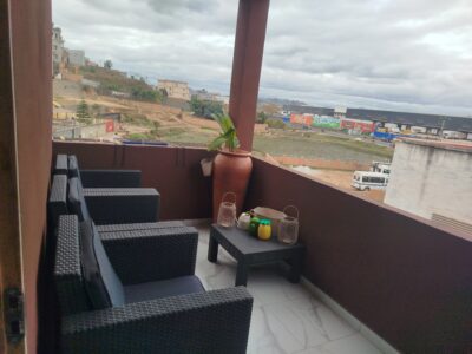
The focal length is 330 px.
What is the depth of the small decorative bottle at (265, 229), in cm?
265.5
